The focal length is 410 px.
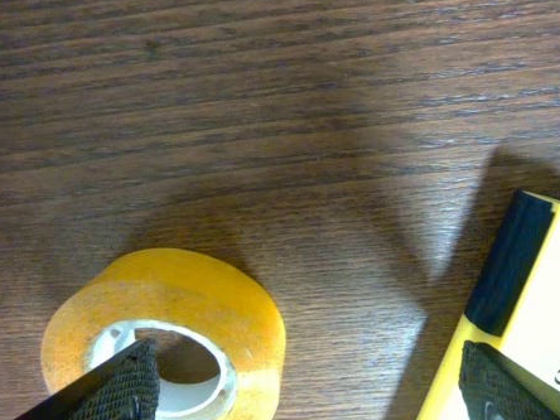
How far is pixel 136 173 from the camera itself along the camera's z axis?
10.3 cm

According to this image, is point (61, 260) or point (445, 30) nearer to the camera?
point (445, 30)

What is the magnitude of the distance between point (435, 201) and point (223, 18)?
65 mm

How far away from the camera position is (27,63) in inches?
3.89

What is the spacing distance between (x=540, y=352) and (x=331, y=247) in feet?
0.178

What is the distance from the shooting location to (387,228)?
0.330ft

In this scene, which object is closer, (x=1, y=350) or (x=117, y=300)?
(x=117, y=300)

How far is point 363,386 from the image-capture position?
0.114m

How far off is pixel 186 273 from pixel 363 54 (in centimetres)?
6.4

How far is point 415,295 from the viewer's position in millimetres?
105

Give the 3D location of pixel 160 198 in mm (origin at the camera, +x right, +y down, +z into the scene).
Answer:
(-29, -3, 105)

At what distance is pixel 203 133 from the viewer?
3.89 inches

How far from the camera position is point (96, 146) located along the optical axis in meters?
0.103

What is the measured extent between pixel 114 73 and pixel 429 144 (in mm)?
75

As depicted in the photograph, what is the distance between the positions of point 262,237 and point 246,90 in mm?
36

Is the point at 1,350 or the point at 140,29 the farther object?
the point at 1,350

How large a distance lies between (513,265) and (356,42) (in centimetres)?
6.1

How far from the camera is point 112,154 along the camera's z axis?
10.3cm

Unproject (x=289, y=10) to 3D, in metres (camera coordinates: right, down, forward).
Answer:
(0.002, -0.044, 0.089)

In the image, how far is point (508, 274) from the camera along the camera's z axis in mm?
89

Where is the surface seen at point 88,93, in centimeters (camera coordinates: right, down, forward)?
(-4.4, -2.7, 9.9)
